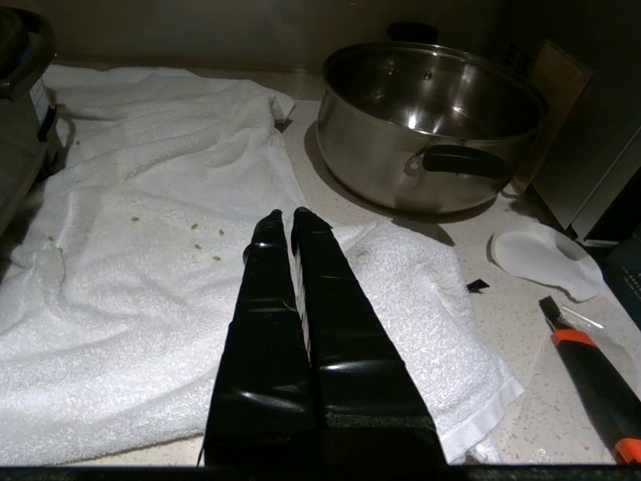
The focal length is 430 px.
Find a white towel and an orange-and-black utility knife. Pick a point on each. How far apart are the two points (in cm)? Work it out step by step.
White towel: at (61, 379), depth ≈ 31.4 cm
Orange-and-black utility knife: at (640, 443), depth ≈ 28.9 cm
Difference across the image ≈ 40.4 cm
Depth difference = 31.4 - 28.9 = 2.5 cm
Distance = sqrt(difference across the image^2 + depth difference^2) = sqrt(40.4^2 + 2.5^2) = 40.5 cm
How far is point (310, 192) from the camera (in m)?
0.506
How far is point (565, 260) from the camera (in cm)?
44.2
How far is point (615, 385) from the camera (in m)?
0.319
